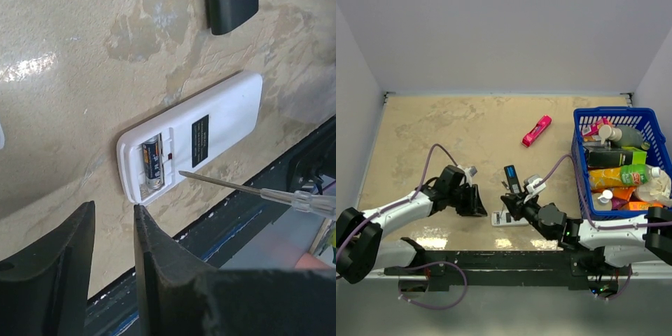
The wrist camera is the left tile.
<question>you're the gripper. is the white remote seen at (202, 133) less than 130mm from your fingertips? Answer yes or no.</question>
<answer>Yes</answer>
